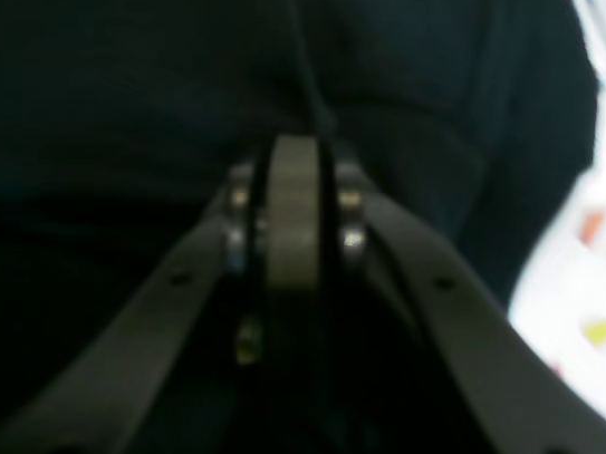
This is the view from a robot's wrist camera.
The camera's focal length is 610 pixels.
which farther the spot at (135, 150) vs the spot at (575, 339): The spot at (575, 339).
which farther the spot at (549, 353) vs the spot at (25, 129): The spot at (549, 353).
which farther the spot at (108, 285) vs the spot at (541, 263): The spot at (541, 263).
measured depth of the spot at (564, 39): 17 cm.
